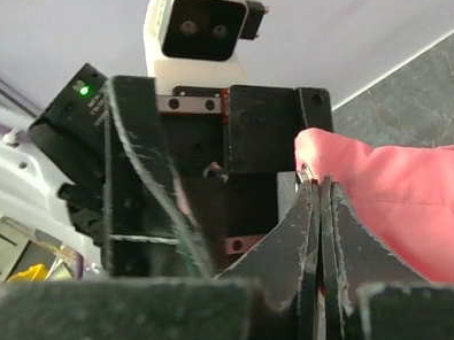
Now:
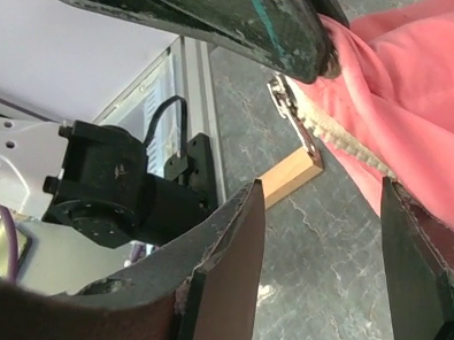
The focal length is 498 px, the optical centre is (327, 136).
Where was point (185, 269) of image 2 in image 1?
on the gripper
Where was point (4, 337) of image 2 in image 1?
on the gripper
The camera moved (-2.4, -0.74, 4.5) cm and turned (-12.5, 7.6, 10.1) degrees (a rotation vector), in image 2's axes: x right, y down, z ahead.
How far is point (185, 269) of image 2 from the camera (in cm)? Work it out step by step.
Same point in image 1: it moves with the camera, so can't triangulate
Depth ≈ 8.2 cm
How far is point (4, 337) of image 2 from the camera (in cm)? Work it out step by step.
Same point in image 1: it moves with the camera, so can't triangulate
Depth ≈ 3.4 cm
